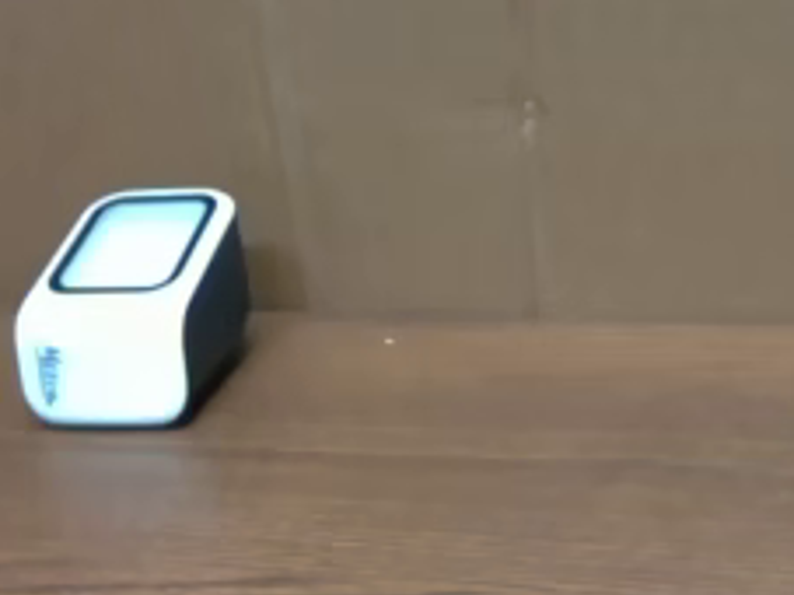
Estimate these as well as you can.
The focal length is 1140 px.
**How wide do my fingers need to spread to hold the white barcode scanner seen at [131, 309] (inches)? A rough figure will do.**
4

